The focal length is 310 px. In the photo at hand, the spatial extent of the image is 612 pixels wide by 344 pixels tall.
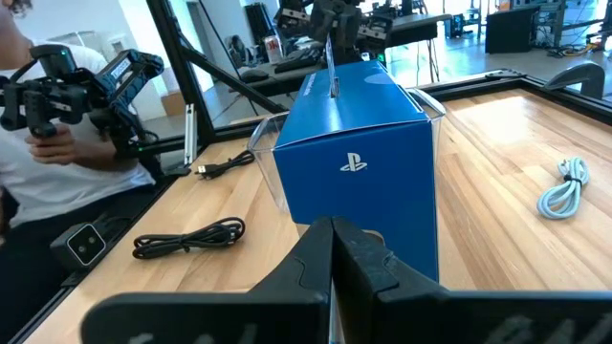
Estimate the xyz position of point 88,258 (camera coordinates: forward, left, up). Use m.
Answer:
(0.397, 0.278, -0.108)

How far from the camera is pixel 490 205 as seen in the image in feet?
1.12

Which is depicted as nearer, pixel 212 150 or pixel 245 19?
pixel 212 150

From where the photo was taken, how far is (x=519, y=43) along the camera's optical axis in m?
3.88

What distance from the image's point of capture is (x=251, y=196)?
0.48 metres

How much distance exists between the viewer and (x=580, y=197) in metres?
0.32

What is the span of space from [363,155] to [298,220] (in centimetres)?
4.2

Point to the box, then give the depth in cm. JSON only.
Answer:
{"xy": [354, 152], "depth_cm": 12.4}

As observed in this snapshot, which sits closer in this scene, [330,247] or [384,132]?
[330,247]

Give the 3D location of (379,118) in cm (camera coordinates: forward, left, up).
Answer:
(12.7, -3.0, 2.3)

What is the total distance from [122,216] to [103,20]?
4.99 metres

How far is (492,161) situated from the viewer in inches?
16.54

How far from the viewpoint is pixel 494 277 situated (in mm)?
259

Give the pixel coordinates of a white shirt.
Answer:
[59, 184]

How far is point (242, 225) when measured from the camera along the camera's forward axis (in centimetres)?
38.4

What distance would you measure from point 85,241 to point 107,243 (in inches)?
1.66

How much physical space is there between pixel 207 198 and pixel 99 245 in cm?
16.1

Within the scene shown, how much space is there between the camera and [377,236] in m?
0.14

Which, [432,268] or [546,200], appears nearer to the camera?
[432,268]
